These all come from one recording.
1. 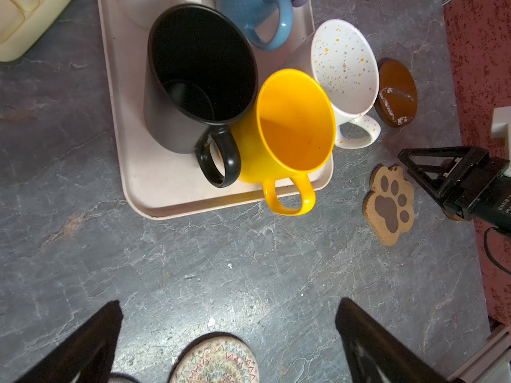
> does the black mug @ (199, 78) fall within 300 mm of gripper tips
yep
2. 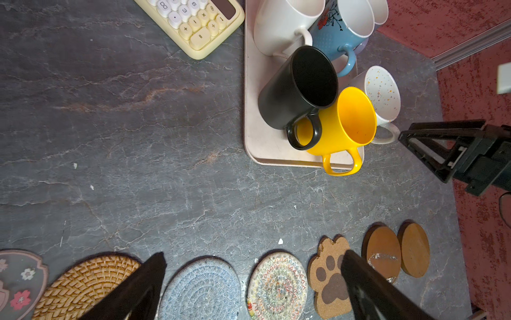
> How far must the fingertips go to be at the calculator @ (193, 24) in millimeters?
about 298 mm
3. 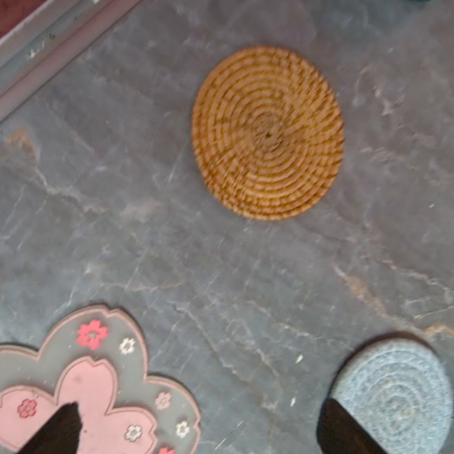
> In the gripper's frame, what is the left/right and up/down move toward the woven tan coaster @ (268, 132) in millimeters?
49 mm to the right, then 54 mm up
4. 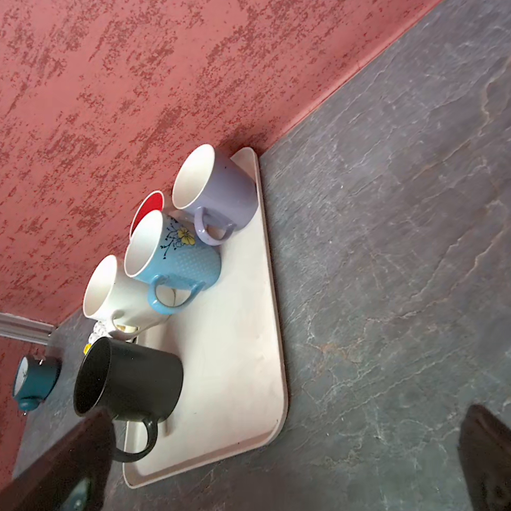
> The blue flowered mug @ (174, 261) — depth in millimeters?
about 423 mm
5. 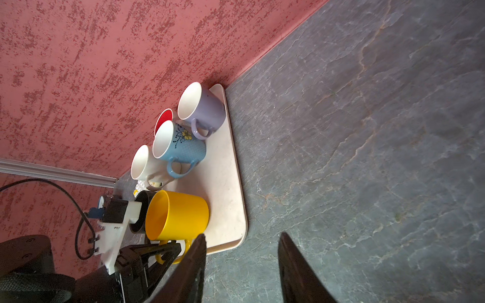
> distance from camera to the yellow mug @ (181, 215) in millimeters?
about 304 mm
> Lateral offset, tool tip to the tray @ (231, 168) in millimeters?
14 mm to the left
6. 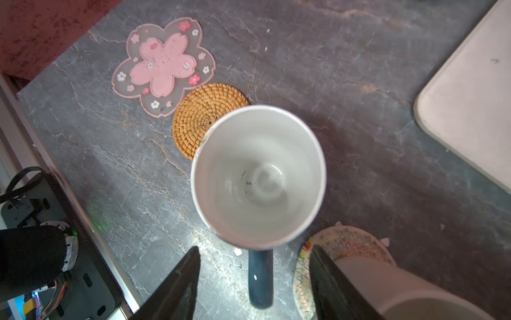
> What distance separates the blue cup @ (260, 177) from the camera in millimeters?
about 212 mm
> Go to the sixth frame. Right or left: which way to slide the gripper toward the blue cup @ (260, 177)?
right
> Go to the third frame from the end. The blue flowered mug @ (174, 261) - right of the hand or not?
nope
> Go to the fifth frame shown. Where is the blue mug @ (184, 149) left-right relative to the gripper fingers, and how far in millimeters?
117 mm to the left
